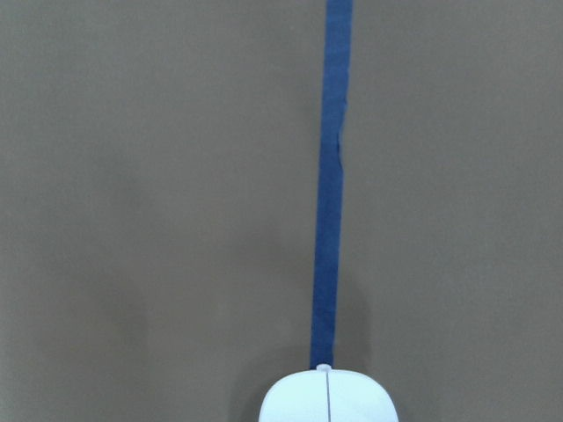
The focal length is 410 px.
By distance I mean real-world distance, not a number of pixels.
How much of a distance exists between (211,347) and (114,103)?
0.357 feet

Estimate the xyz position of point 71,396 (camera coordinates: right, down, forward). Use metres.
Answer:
(-0.092, 0.080, 0.178)

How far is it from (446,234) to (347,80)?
0.075 meters

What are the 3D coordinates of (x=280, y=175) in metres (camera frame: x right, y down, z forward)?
(-0.001, -0.015, 0.166)

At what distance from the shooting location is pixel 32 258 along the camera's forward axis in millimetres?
170

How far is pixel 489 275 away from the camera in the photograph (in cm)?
17.2

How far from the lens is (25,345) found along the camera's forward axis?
175mm

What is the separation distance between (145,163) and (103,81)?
36 millimetres

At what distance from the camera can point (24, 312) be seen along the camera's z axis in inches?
6.82

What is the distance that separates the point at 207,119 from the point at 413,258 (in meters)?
0.102

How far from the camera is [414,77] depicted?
0.161 meters

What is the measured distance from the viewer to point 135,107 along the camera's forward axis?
163mm

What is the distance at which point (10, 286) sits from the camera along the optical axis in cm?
17.2

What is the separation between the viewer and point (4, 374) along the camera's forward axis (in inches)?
6.97

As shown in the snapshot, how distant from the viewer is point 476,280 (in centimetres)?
17.2

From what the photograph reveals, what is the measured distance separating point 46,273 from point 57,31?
98mm

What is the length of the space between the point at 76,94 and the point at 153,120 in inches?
1.27

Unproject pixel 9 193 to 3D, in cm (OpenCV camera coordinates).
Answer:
(-11.2, -0.8, 16.7)
